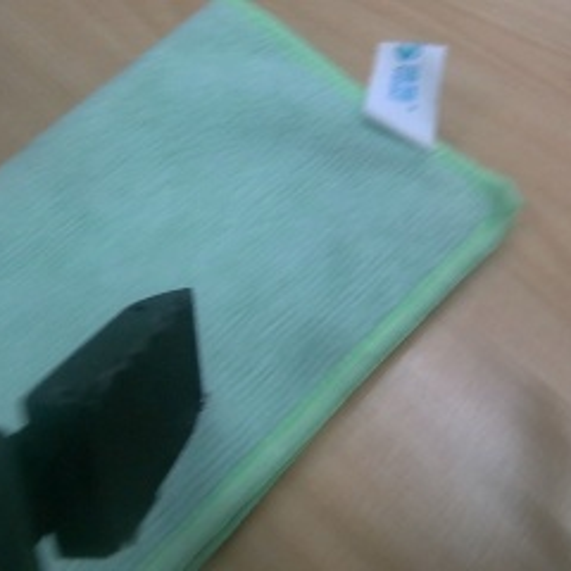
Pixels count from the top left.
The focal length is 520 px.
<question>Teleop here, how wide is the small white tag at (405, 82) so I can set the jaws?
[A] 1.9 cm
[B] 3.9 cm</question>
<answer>[A]</answer>
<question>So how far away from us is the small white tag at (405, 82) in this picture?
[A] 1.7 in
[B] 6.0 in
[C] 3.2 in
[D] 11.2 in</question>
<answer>[B]</answer>
